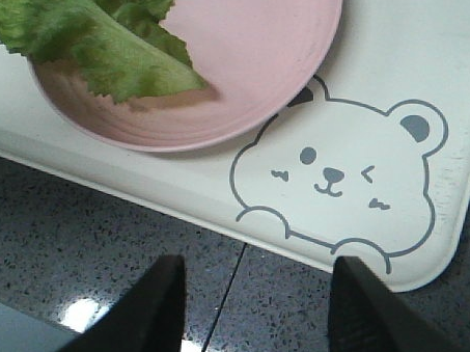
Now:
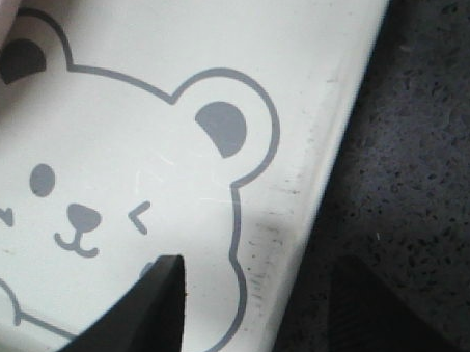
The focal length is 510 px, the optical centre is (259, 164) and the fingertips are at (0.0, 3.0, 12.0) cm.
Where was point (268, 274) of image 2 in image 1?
[448, 201]
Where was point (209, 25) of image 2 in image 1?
[406, 79]
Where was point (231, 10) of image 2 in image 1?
[418, 73]
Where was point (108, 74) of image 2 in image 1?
[349, 102]
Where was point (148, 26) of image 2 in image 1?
[372, 80]
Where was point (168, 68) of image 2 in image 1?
[384, 99]
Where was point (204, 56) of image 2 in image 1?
[404, 93]
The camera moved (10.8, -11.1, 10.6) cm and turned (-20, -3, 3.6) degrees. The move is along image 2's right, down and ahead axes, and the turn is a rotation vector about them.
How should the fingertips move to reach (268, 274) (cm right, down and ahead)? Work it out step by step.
Same point in image 1: (448, 201)
Lens distortion: small
Without the rotation = (448, 201) rotated by (20, 3, -3.6) degrees = (484, 4)
Shift in y = 4 − 274 = -270 px
Pixels from centre = 4 − 164 = -160 px
Depth = (focal length × move down − pixels from centre × move ahead) / shift = (510 × (-11.1) − (-160) × 10.6) / (-270) = (-5661 − (-1696)) / (-270) = -3965 / (-270) = 14.7 cm
Right of the camera = (x − centre x) × depth / focal length = (268 − 259) × 14.7 / 510 = 0.3 cm
Down from the camera = (y − centre y) × depth / focal length = (274 − 164) × 14.7 / 510 = 3.2 cm
Offset = (right, down, depth) − fingertips = (0.3, 3.2, 14.7) − (0.0, 3.0, 12.0) = (0.3, 0.2, 2.7) cm
If I closed now, would that point be between the fingertips? no
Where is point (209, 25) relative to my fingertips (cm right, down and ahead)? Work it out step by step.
Same point in image 1: (406, 79)
Lens distortion: small
Without the rotation = (406, 79) rotated by (20, 3, -3.6) degrees = (446, -140)
Shift in x = 446 − 209 = 237 px
Pixels from centre = 446 − 259 = 187 px
Depth = (focal length × move right − pixels from centre × move ahead) / shift = (510 × 10.8 − 187 × 10.6) / 237 = (5508 − 1982.2) / 237 = 3525.8 / 237 = 14.9 cm
Right of the camera = (x − centre x) × depth / focal length = (209 − 259) × 14.9 / 510 = -1.5 cm
Down from the camera = (y − centre y) × depth / focal length = (25 − 164) × 14.9 / 510 = -4.1 cm
Offset = (right, down, depth) − fingertips = (-1.5, -4.1, 14.9) − (0.0, 3.0, 12.0) = (-1.5, -7.1, 2.9) cm
If I closed now, would that point be between the fingertips? no
